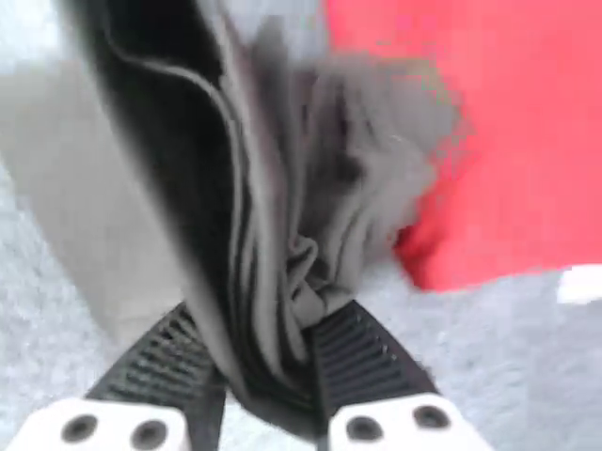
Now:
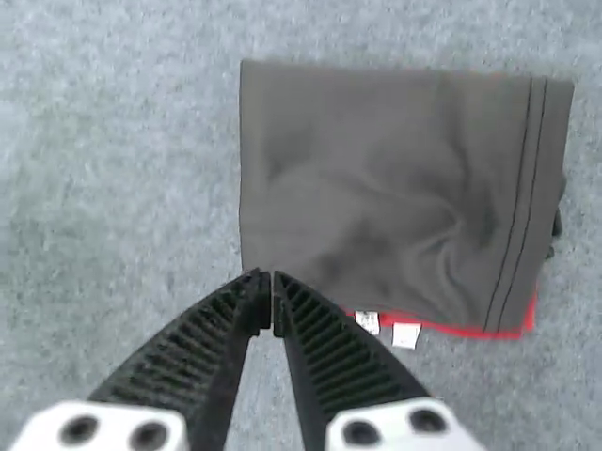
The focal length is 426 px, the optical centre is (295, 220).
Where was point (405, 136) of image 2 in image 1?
out of view
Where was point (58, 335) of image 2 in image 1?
[97, 315]
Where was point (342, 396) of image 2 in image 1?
on the gripper
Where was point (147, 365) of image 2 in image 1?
on the gripper
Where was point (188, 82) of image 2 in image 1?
out of view
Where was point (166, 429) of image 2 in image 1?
on the gripper
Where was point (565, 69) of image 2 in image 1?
out of view
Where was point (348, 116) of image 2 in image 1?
out of view
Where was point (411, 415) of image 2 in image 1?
on the gripper
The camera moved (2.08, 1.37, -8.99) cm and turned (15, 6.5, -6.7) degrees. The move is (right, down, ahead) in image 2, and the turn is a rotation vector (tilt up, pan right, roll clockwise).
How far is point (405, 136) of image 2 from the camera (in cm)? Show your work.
Match in image 1: out of view, so can't triangulate
Depth ≈ 23.0 cm
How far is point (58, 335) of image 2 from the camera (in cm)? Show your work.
Match in image 1: (97, 315)
Lens distortion: small
With the camera's turn undone = (97, 315) rotated by (-15, -6.5, 6.7) degrees = (-8, 421)
Disparity in y = 421 - 335 = 86 px
Pixels from centre = 421 - 220 = 201 px
Depth = (focal length * move down - pixels from centre * move ahead) / disparity = (426 * 1.37 - 201 * (-8.99)) / 86 = (583.62 - (-1806.99)) / 86 = 2390.61 / 86 = 27.8 cm
